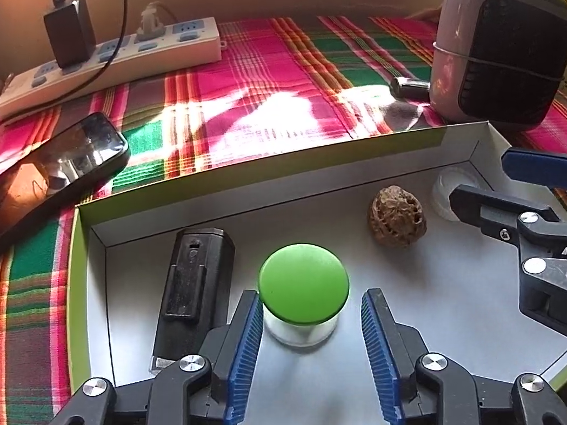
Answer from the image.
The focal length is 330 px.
Q1. If you counted objects on each side of the photo's vertical midline, which side's count, left or right, would include the walnut @ 396,218?
A1. Right

Q2. Does the walnut @ 396,218 fall inside the right half of the frame?
A2. Yes

Q3. If this photo were rotated 180 degrees, which would then sit nearer the bottom edge, the green lid @ 303,282 or the walnut @ 396,218?
A3. The walnut

Q4. With y measured upward from the image's bottom edge, is the y of the walnut @ 396,218 less than the y of the green lid @ 303,282?
A4. No

Q5. After rotating the image 180 degrees, is the green lid @ 303,282 on the right or left of the phone @ 78,160?
A5. Left

Q6. Would it be incorrect to say the green lid @ 303,282 sits farther from the lens than the phone @ 78,160?
A6. Yes

